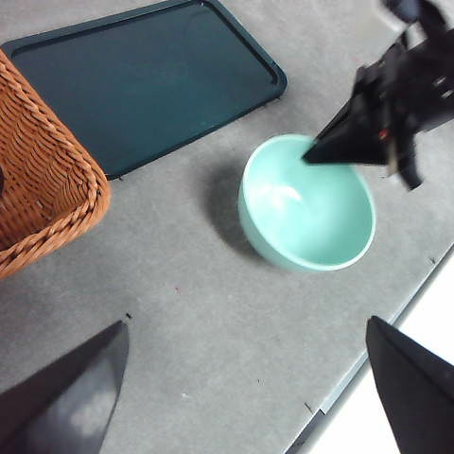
Which is closer to the gripper's fingertips, the dark tray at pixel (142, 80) or the bowl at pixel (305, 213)?
The bowl

With 300mm more along my pointing direction, would I still be short of the woven wicker basket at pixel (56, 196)? (Y/N)
N

Is the gripper currently to the right of the woven wicker basket, so that it must move left? (Y/N)
Y

